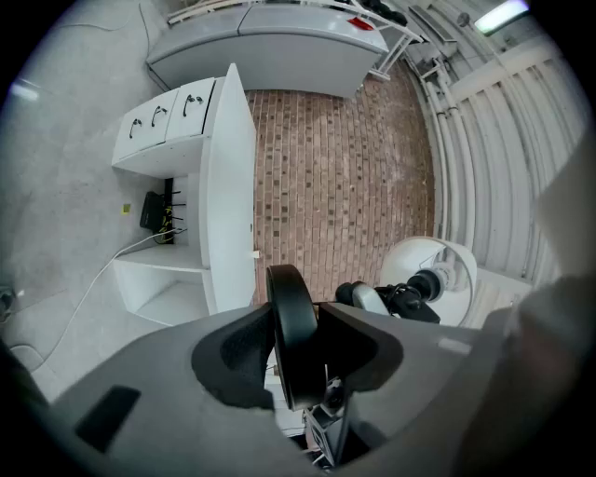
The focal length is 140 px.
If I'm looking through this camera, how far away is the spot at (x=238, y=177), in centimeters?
66.0 centimeters
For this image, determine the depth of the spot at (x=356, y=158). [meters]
1.014 meters
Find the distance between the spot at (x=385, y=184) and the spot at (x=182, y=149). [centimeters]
140.7 centimeters
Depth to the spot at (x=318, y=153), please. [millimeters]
980 millimeters
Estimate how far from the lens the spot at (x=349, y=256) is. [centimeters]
111.6 centimeters
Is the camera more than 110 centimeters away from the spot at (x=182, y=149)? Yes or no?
no
